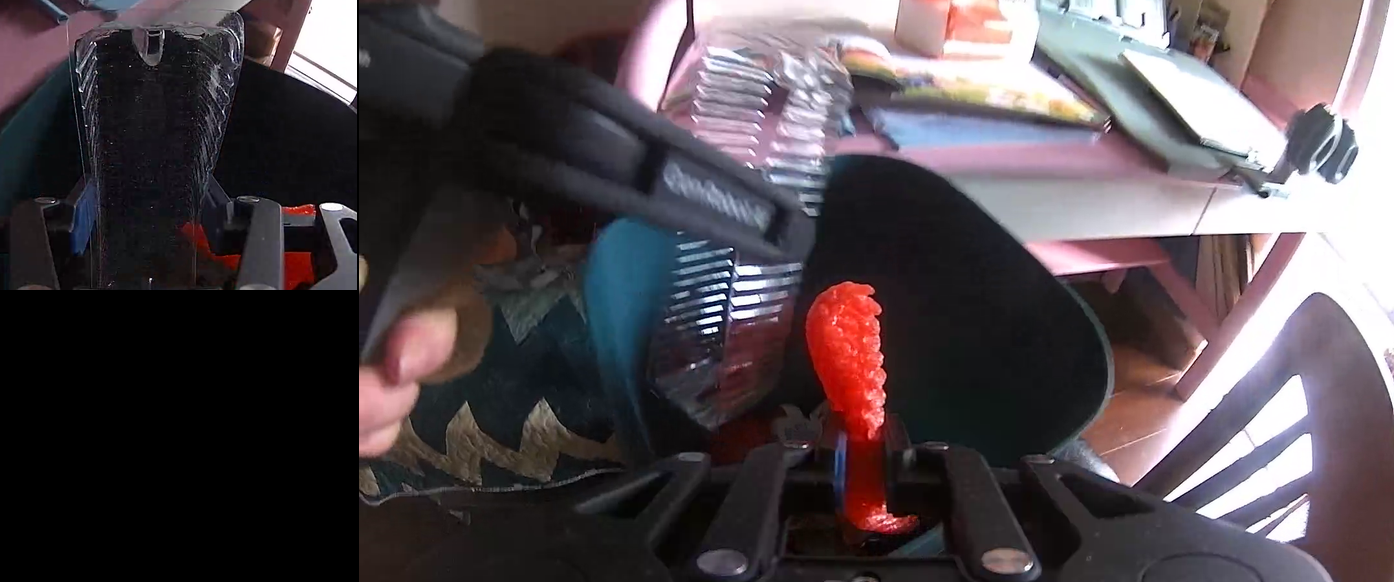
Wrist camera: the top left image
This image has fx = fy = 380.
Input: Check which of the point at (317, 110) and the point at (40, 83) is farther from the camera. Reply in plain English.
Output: Of the two, the point at (317, 110) and the point at (40, 83), the farther is the point at (317, 110).
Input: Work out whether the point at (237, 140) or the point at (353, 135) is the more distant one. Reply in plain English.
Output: Ranking the point at (237, 140) and the point at (353, 135) by depth, the farther comes out as the point at (237, 140).
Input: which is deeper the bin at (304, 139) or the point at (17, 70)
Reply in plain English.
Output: Between the bin at (304, 139) and the point at (17, 70), the object deeper in the scene is the bin at (304, 139).
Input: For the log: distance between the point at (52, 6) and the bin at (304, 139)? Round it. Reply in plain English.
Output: distance from the point at (52, 6) to the bin at (304, 139) is roughly 21 centimeters
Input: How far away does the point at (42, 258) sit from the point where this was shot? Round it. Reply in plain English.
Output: Along the camera's viewing axis, the point at (42, 258) is 7 centimeters out.
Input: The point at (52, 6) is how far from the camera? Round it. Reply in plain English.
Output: The z-distance from the camera to the point at (52, 6) is 25 centimeters.
